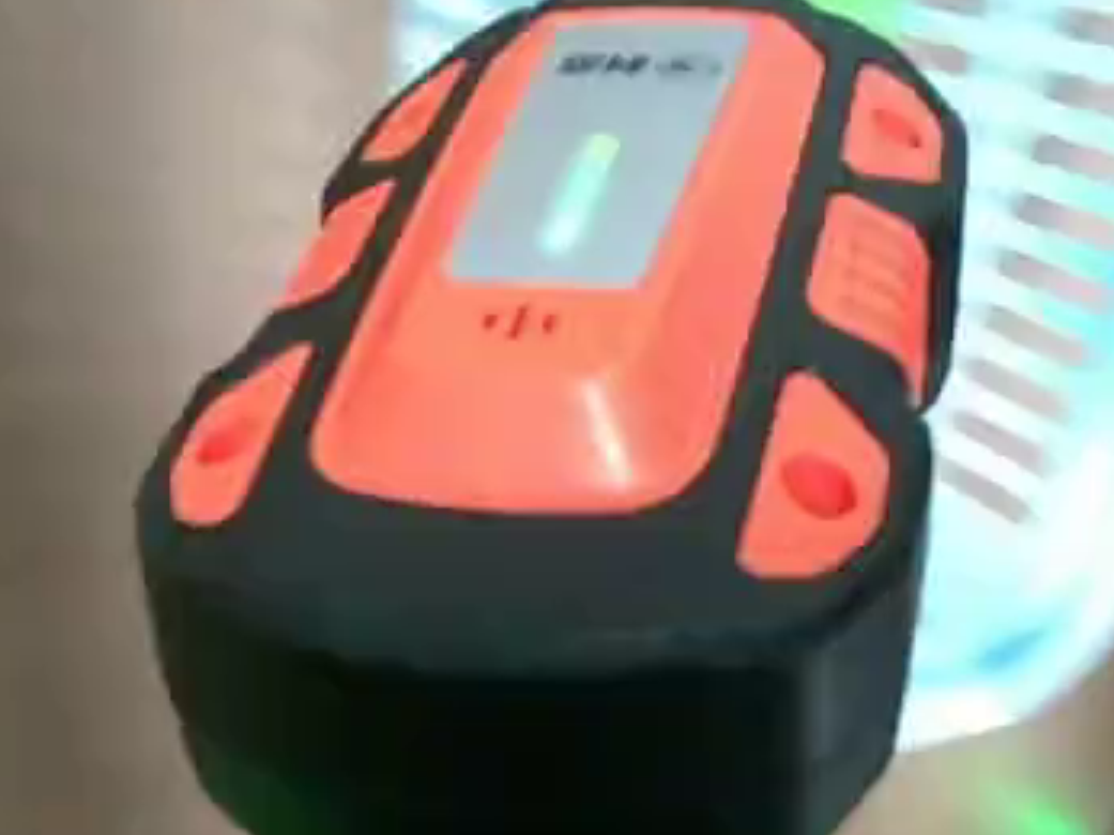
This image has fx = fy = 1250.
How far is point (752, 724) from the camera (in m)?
0.087
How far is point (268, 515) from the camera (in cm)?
9.2
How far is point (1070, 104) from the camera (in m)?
0.378
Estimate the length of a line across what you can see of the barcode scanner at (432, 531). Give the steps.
Real size ≈ 6.3 cm
Edges: (177, 420), (892, 733)
Size in pixels = sqrt((892 - 177)^2 + (733 - 420)^2) = 781 px
